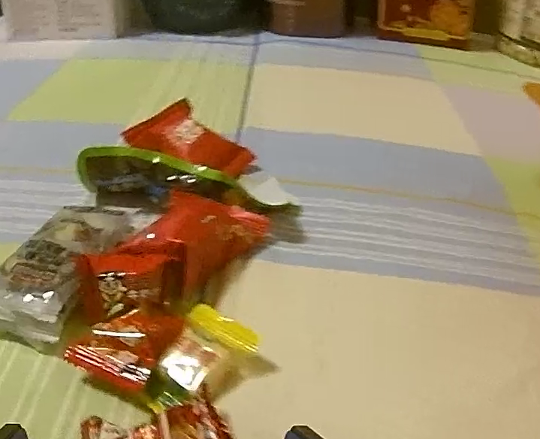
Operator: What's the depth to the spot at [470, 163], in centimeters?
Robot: ~36.7 cm
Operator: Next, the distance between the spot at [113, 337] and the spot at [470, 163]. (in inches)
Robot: ~10.7 in
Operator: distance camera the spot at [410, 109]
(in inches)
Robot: ~17.2 in
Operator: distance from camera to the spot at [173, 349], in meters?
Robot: ~0.198 m
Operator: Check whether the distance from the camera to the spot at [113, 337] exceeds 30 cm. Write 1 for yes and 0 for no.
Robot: 0
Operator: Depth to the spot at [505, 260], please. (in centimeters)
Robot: ~27.7 cm
